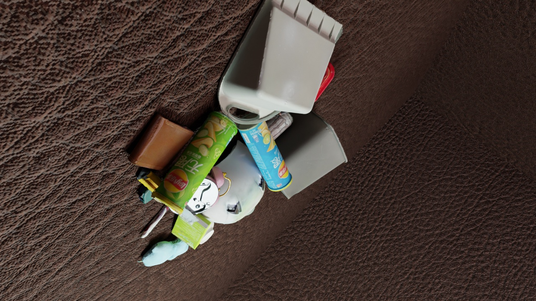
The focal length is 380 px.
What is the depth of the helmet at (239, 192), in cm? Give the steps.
Opposite edges: (239, 141), (214, 222)
Physical size across the line of sight ~ 23.5 cm
Size in pixels = sqrt((239 - 214)**2 + (222 - 141)**2) = 85 px
Depth = focal length * physical size / size in pixels = 380 * 23.5 / 85 = 105.1 cm
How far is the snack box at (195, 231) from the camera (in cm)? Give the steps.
Opposite edges: (177, 216), (204, 235)
Physical size across the line of sight ~ 9.1 cm
Size in pixels = sqrt((204 - 177)**2 + (235 - 216)**2) = 33 px
Depth = focal length * physical size / size in pixels = 380 * 9.1 / 33 = 104.8 cm
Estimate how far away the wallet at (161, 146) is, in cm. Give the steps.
Opposite edges: (175, 123), (146, 168)
Physical size across the line of sight ~ 10.0 cm
Size in pixels = sqrt((175 - 146)**2 + (168 - 123)**2) = 54 px
Depth = focal length * physical size / size in pixels = 380 * 10.0 / 54 = 70.4 cm
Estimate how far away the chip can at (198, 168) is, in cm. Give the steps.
Opposite edges: (227, 116), (165, 204)
Physical size across the line of sight ~ 22.0 cm
Size in pixels = sqrt((227 - 165)**2 + (204 - 116)**2) = 108 px
Depth = focal length * physical size / size in pixels = 380 * 22.0 / 108 = 77.4 cm
